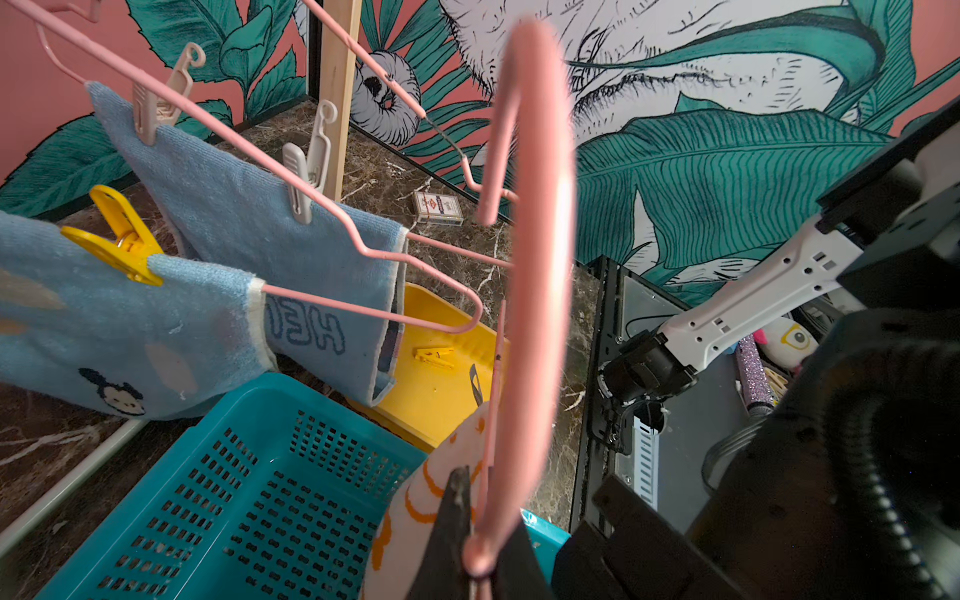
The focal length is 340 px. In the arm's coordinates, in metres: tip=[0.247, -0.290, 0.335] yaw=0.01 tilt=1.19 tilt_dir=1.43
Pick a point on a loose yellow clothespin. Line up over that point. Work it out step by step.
Loose yellow clothespin: pixel (434, 357)
Spot straight below the gripper: (360, 557)
Gap right in the image ~ 0.055 m
Gap up in the image ~ 0.203 m
Image right, in the arm's axes = (cos(yaw), sin(yaw)) = (cos(0.01), sin(0.01)) = (1.000, 0.010)
Image up, in the arm's axes = (-sin(yaw), cos(yaw)) = (-0.010, 1.000)
Move = gap right * image right + gap up * image up = 0.055 * (1.000, 0.010) + 0.203 * (-0.010, 1.000) = (0.053, 0.204) m
New position = tip + move = (0.247, -0.290) + (0.053, 0.204) = (0.300, -0.086) m
Distance to move = sqrt(0.053**2 + 0.204**2) = 0.211 m
Lined up already (within 0.02 m)? 0.211 >= 0.02, so no
